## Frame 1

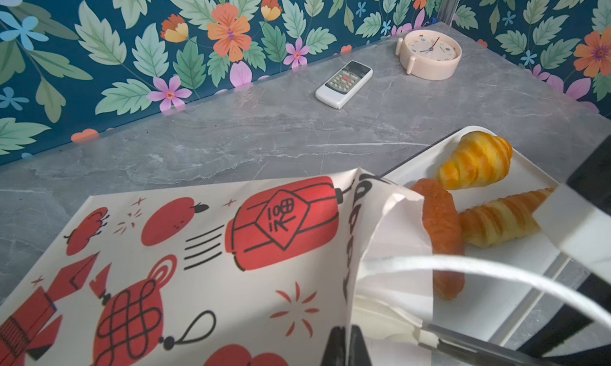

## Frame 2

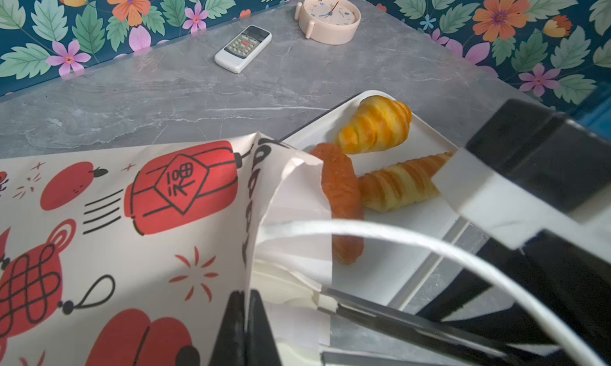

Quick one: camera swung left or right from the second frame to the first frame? left
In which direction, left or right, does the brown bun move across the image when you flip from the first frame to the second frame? left
